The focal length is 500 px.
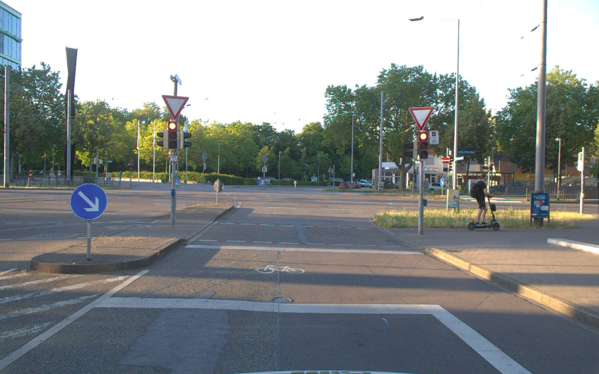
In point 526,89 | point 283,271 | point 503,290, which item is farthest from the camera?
point 526,89

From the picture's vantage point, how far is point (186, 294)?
6525 mm

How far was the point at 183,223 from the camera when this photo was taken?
16451mm

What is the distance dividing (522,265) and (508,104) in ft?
235

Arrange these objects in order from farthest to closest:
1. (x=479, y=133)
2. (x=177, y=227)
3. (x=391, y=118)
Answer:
(x=391, y=118), (x=479, y=133), (x=177, y=227)

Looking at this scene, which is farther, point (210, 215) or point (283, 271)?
point (210, 215)

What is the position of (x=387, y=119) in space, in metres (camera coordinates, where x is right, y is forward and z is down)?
(10.98, 66.86, -8.15)

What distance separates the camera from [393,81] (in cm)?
6474

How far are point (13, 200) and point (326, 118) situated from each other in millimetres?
50020

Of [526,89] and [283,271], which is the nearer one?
[283,271]

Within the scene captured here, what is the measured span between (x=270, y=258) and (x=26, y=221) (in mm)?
11484

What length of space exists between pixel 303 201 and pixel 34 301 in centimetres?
2497

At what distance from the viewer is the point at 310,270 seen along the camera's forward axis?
28.9 feet

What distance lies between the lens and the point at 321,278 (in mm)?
8091

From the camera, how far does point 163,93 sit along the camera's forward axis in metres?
15.5

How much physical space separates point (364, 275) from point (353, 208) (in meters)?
18.8

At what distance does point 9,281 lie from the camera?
7401 mm

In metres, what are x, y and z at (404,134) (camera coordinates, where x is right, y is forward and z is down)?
(13.00, 65.75, -6.16)

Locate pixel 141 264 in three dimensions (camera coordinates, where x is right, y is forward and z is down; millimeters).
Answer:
(-2814, 8714, 1328)

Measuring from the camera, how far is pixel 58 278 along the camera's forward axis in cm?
770

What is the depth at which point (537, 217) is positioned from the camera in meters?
19.0

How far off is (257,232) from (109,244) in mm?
5090
